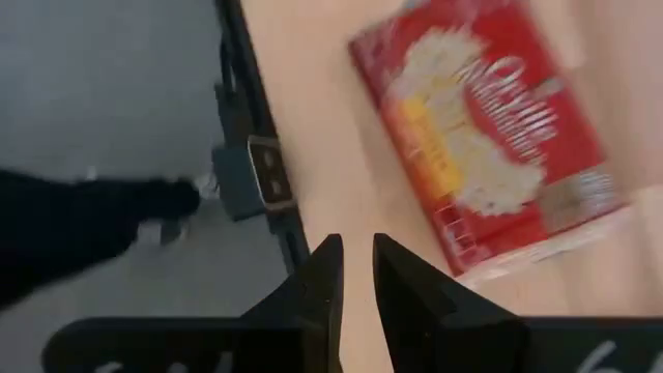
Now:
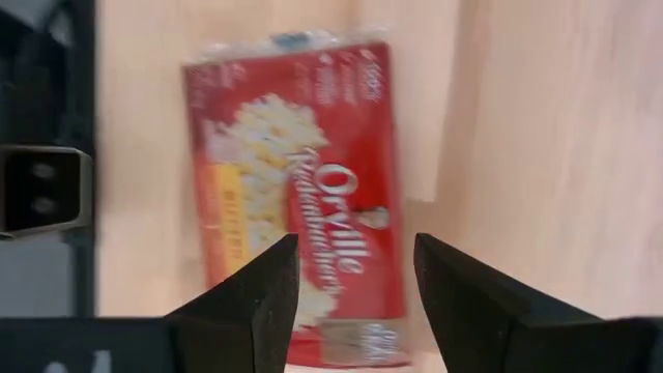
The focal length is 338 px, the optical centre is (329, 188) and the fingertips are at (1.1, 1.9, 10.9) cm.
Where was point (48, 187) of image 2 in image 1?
[270, 173]
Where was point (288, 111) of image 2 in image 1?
[447, 37]
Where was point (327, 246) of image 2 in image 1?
[518, 126]
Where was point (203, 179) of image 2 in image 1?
[393, 119]
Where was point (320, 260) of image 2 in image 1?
[516, 141]
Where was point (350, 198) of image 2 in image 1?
[523, 78]
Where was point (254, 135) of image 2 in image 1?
[425, 67]
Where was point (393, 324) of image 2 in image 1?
[602, 168]
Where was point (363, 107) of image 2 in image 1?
[506, 6]
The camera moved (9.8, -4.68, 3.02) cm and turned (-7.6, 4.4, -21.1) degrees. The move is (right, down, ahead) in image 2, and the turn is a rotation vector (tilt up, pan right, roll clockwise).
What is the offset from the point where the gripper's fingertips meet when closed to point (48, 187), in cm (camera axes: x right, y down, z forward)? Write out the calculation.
Same point in image 1: (270, 173)
Lens distortion: small
Without the rotation = (270, 173) rotated by (7.6, -4.4, 21.1) degrees = (260, 102)
Disparity in x = 260 - 48 = 212 px
Pixels from centre = 260 - 329 = -69 px
Depth = (focal length · move right - pixels from centre · move ahead) / disparity = (338 · 9.8 - (-69) · 3.02) / 212 = (3312.4 - (-208.38)) / 212 = 3520.78 / 212 = 16.6 cm
Right of the camera ≈ -14.0 cm
Down from the camera ≈ -0.1 cm
Offset = (right, down, depth) - fingertips = (-14.0, -0.1, 16.6) - (1.1, 1.9, 10.9) = (-15.1, -2.0, 5.7) cm
Between the fingers? no
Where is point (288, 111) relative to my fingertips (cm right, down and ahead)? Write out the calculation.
Same point in image 1: (447, 37)
Lens distortion: small
Without the rotation = (447, 37) rotated by (7.6, -4.4, 21.1) degrees = (481, 37)
Disparity in x = 481 - 288 = 193 px
Pixels from centre = 481 - 329 = 152 px
Depth = (focal length · move right - pixels from centre · move ahead) / disparity = (338 · 9.8 - 152 · 3.02) / 193 = (3312.4 - 459.04) / 193 = 2853.36 / 193 = 14.8 cm
Right of the camera = (x - centre x) · depth / focal length = (288 - 329) · 14.8 / 338 = -1.8 cm
Down from the camera = (y - centre y) · depth / focal length = (111 - 188) · 14.8 / 338 = -3.4 cm
Offset = (right, down, depth) - fingertips = (-1.8, -3.4, 14.8) - (1.1, 1.9, 10.9) = (-2.9, -5.3, 3.9) cm
Between the fingers? no
